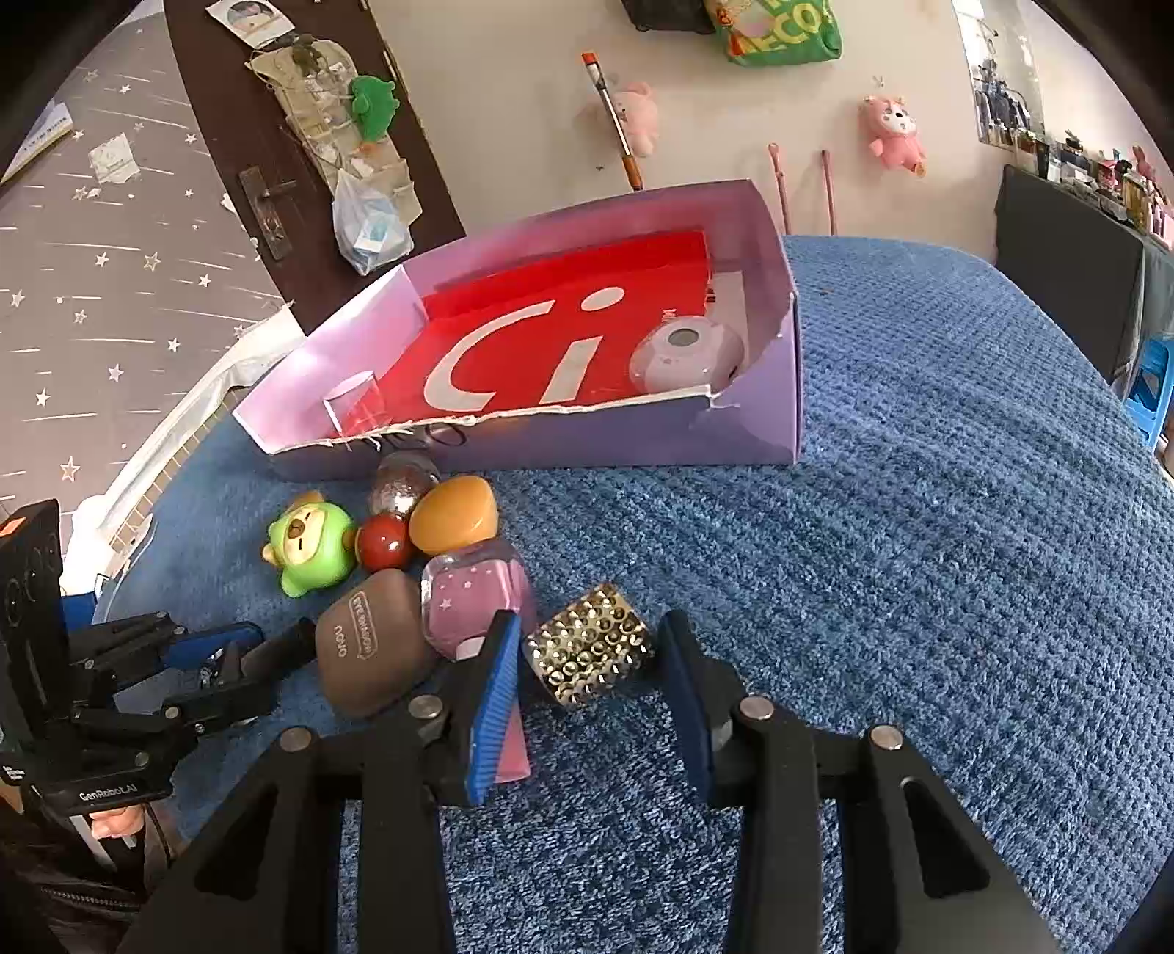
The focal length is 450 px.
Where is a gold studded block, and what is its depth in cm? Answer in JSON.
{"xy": [596, 641], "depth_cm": 11.5}
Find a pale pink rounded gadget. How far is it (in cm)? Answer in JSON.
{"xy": [687, 352], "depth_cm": 17.5}
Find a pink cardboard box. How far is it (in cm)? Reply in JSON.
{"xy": [752, 422], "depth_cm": 13.9}
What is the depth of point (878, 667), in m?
0.096
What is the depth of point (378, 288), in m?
0.323
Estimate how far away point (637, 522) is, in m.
0.155
